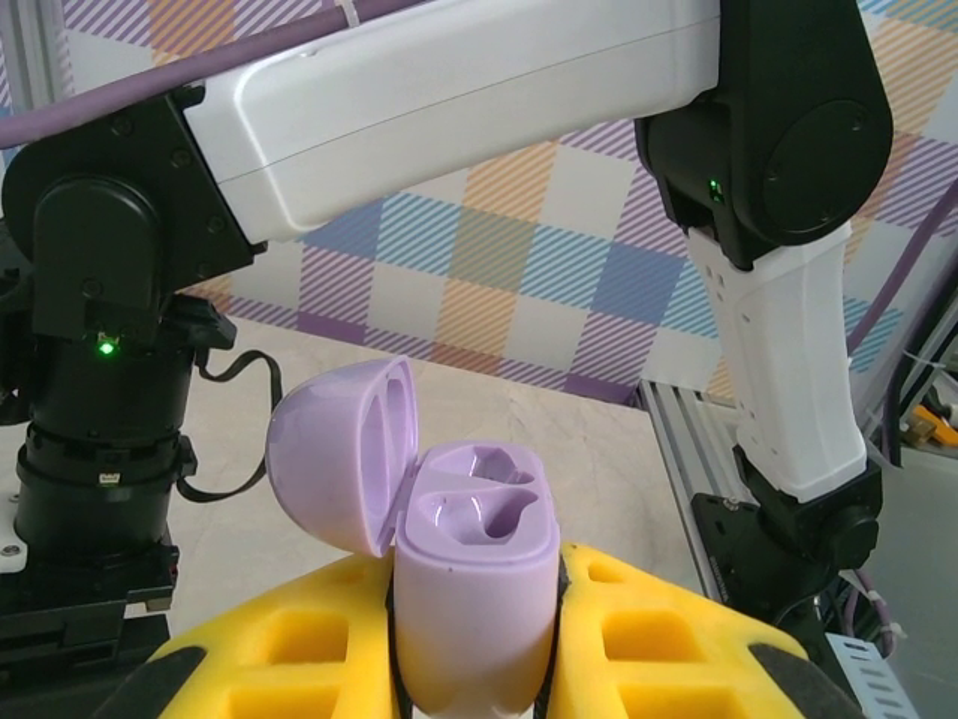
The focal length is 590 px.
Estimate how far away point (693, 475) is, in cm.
58.8
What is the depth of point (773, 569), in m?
0.42
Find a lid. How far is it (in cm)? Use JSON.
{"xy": [345, 433], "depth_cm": 7.0}
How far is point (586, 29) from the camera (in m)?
0.19
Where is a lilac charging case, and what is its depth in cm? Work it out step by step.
Pixel: (467, 513)
Opposite edges: (334, 370), (543, 677)
Size in pixels = √((543 - 334)² + (677 - 370)²) = 371 px
Physical size ≈ 4.6 cm
Distance = focal length · physical size / size in pixels = 590 · 4.6 / 371 = 7.3 cm
